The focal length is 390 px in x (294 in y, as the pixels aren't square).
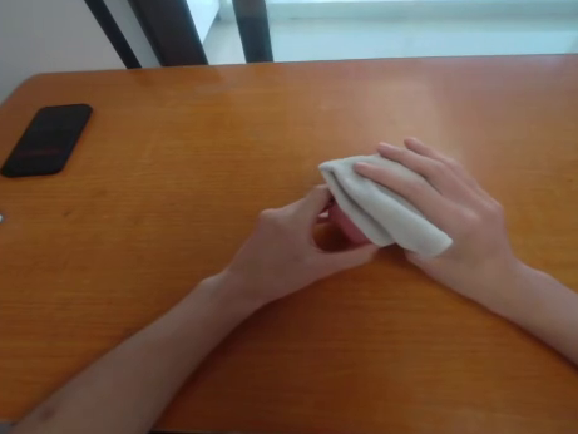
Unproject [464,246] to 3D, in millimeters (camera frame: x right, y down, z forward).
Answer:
(126, 27, 284)

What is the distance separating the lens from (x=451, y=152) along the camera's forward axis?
45.1cm

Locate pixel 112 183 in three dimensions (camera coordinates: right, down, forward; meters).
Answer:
(-0.219, -0.057, 0.489)

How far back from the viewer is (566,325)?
0.288 m

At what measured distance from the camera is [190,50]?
69.0cm

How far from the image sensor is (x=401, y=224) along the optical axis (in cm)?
26.6

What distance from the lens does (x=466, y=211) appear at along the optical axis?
0.278 m

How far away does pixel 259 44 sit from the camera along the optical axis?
26.73 inches

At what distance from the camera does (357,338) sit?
35.8 cm

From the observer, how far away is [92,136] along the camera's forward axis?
54.1 centimetres

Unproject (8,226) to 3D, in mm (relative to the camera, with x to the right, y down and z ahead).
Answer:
(-323, 11, 466)

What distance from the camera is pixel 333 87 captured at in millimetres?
543
